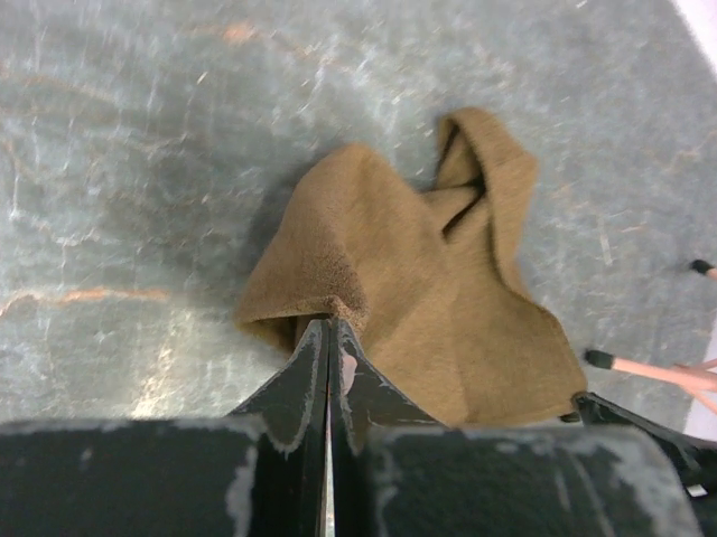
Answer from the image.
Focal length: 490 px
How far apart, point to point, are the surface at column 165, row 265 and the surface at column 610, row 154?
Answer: The distance is about 494 mm.
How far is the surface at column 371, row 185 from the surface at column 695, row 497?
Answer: About 298 mm, straight-line.
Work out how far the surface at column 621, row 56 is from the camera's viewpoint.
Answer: 545 mm, roughly.
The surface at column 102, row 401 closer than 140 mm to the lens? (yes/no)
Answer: No
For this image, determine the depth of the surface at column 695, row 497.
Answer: 327 mm from the camera.
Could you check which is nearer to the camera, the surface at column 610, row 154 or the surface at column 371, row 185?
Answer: The surface at column 371, row 185 is closer to the camera.
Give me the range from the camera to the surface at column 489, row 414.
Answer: The depth is 417 mm.
